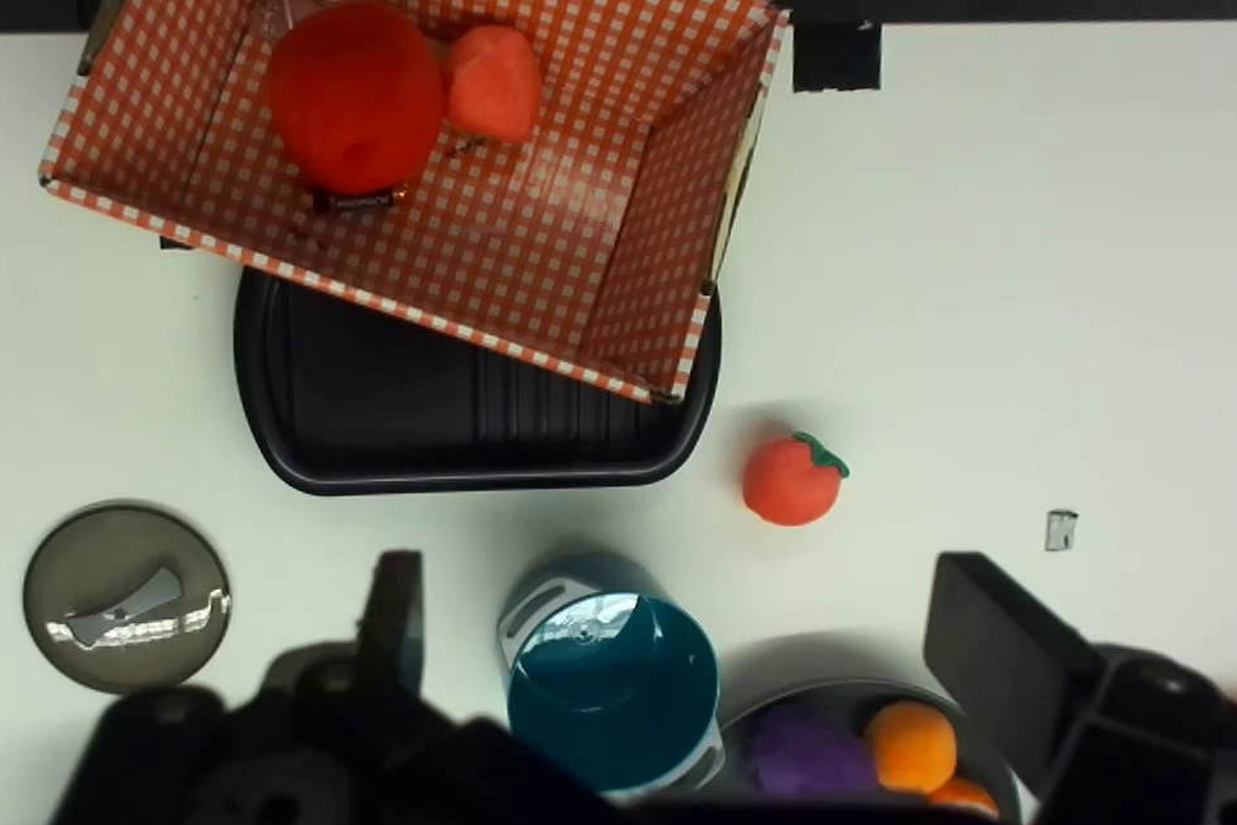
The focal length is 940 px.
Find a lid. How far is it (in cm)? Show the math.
Position in the image: (125, 592)
Opposite edges: (24, 612), (226, 580)
Apparent size = √((226 - 24)² + (612 - 580)²) = 205 px
Actual size ≈ 11.3 cm
Depth = focal length · actual size / apparent size = 940 · 11.3 / 205 = 51.8 cm
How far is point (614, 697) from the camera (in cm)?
56.5
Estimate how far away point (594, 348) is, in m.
0.483
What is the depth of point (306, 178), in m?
0.474
